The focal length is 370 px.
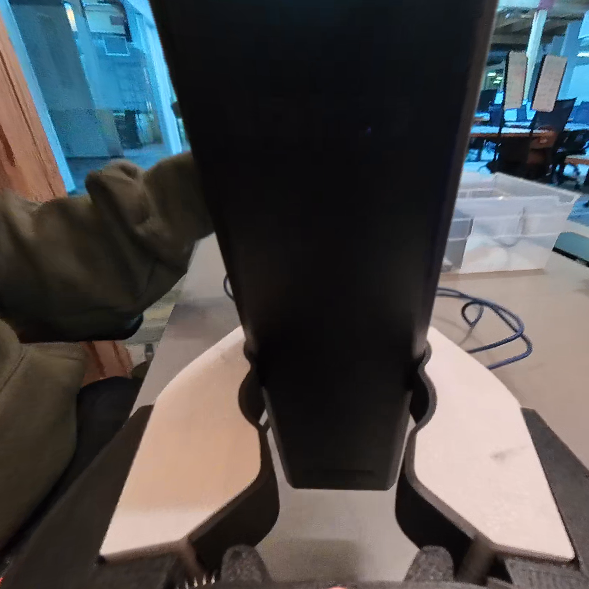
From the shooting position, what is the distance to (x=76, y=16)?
5309 mm

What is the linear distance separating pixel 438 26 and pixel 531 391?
11.80 inches

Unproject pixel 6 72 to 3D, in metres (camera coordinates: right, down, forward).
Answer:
(-0.522, -0.391, 0.832)

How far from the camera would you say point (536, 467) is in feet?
0.21

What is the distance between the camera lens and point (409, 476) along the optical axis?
66 mm

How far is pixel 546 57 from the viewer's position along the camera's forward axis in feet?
8.79

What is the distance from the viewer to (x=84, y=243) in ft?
1.30

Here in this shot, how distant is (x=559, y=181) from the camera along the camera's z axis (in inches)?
193.65

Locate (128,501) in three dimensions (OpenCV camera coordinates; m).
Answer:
(-0.030, 0.039, 0.067)

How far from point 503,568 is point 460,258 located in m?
0.51

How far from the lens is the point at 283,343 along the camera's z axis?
102 millimetres

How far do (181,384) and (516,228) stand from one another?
1.699 feet

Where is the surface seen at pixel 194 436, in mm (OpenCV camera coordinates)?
(-22, 32, 81)

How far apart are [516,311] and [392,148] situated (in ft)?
1.35

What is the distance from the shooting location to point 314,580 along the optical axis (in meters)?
0.16

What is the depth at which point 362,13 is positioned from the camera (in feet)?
0.20

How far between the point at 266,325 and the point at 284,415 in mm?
37
